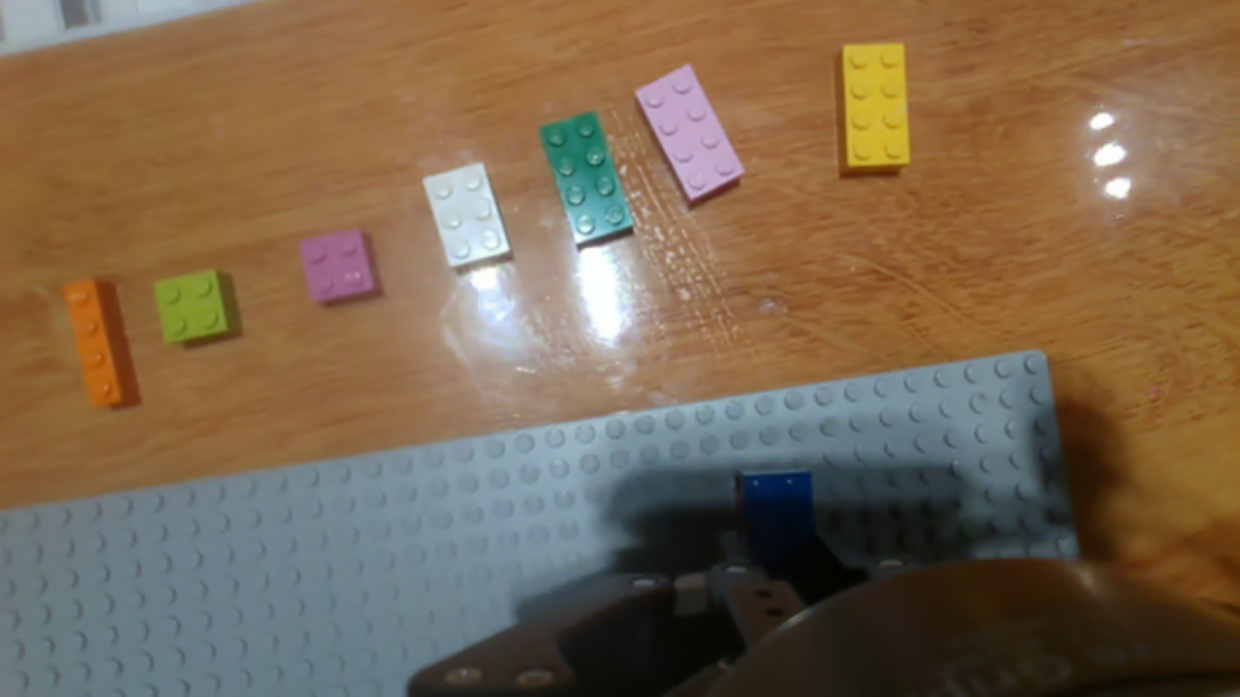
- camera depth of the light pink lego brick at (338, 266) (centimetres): 22.2
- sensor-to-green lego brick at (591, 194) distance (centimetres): 22.7
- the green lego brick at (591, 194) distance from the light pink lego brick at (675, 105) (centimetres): 3.2
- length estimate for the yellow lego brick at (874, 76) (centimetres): 3.3
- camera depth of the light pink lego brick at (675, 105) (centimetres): 22.7
